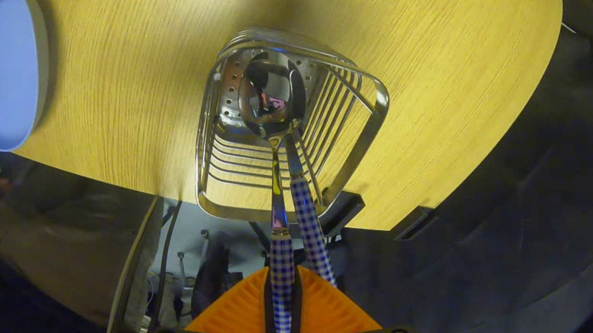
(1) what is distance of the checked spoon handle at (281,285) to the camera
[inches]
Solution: Roughly 4.4 inches from the viewpoint.
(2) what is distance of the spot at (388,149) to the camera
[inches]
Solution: Roughly 10.0 inches from the viewpoint.
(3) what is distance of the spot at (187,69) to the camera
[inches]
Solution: Roughly 6.5 inches from the viewpoint.
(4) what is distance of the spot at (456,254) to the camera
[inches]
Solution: Roughly 22.4 inches from the viewpoint.
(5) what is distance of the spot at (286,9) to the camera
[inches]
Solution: Roughly 5.7 inches from the viewpoint.
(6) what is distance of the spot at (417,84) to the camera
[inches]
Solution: Roughly 7.9 inches from the viewpoint.
